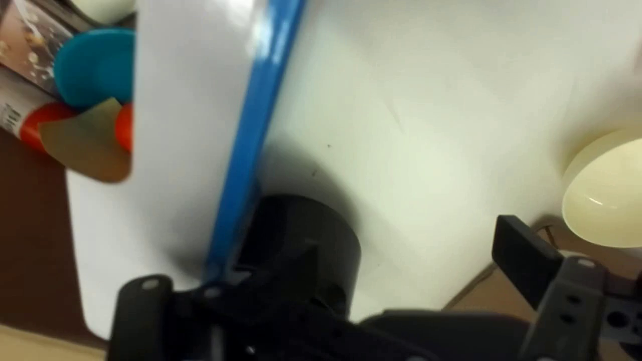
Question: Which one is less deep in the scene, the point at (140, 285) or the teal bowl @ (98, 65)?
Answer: The point at (140, 285).

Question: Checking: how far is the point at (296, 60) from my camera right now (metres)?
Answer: Approximately 0.235 m.

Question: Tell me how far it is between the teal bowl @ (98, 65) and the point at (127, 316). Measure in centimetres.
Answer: Approximately 18.9 cm.

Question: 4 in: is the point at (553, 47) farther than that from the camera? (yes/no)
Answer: Yes.

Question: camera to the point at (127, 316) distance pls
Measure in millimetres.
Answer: Approximately 91 mm.

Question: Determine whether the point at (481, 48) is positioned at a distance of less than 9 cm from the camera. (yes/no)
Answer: No.

